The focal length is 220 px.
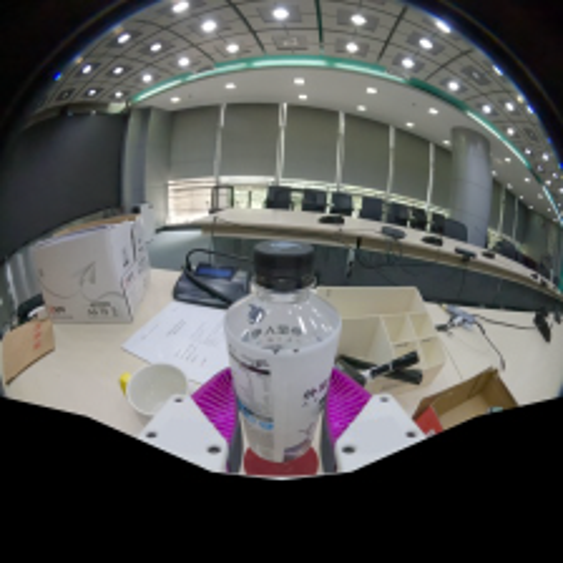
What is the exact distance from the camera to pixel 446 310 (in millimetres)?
540

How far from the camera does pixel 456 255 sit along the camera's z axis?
138.1 centimetres

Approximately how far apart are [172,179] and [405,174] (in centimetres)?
569.7

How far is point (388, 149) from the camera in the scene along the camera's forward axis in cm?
411.3

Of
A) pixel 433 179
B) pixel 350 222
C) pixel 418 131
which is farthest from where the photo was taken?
pixel 433 179

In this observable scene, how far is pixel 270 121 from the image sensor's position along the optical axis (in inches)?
154.00

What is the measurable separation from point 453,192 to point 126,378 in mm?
4885

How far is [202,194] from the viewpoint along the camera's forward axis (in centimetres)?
456.6

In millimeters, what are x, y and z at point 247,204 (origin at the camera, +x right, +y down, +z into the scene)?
(-794, -1698, 4703)

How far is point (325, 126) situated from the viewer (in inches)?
156.58

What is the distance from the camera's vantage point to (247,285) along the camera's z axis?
57.0cm

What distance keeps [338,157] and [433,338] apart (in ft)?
16.410

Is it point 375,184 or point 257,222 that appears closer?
point 257,222

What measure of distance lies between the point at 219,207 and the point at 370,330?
474.2cm

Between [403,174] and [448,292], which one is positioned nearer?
[448,292]

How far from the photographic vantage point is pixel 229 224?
1.600 m

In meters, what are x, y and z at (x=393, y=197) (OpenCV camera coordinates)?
(2.711, -2.038, 4.624)

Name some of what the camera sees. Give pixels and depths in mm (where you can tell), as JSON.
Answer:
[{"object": "shallow tray", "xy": [390, 322], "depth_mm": 350}, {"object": "clear plastic water bottle", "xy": [282, 353]}, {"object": "tabletop", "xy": [76, 383]}, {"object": "black cap", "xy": [285, 260]}, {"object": "small white cup", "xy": [157, 385], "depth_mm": 223}, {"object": "white cardboard box", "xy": [91, 267]}]
